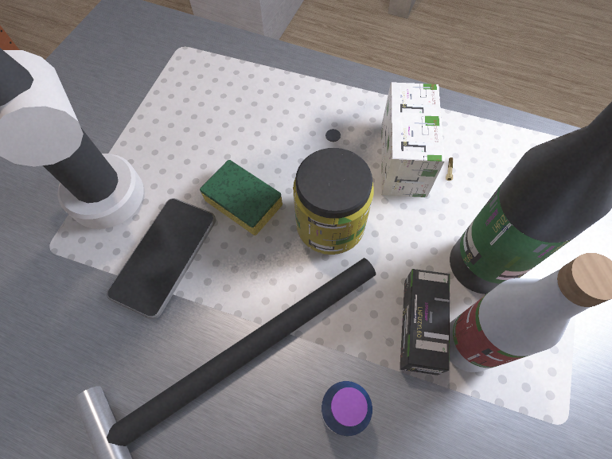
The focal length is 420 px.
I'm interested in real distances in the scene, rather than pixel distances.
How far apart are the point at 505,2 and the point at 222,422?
194.4 cm

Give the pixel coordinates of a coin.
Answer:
[333, 135]

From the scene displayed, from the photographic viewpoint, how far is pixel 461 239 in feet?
1.529

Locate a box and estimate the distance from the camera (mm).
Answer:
(426, 323), 424 mm

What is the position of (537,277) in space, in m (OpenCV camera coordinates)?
(0.274, 0.056, 0.489)

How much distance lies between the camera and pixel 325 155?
1.439 ft

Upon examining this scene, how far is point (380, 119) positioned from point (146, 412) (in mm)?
466

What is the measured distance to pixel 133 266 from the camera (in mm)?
497

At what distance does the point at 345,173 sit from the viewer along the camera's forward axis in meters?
0.429

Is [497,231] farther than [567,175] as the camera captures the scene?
Yes

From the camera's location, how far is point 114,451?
1.307 ft

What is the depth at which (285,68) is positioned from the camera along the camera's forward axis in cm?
64.1

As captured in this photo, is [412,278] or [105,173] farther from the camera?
[105,173]

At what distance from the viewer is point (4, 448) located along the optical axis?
42.4 cm

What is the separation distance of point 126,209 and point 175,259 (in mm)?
91

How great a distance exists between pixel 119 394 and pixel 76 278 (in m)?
0.153

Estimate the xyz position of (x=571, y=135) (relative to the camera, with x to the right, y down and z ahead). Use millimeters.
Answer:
(191, -67, 296)

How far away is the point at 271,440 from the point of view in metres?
0.422

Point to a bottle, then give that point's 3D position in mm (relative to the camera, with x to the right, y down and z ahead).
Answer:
[530, 313], at (162, 60, 298)

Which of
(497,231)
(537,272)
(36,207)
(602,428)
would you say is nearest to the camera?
(497,231)
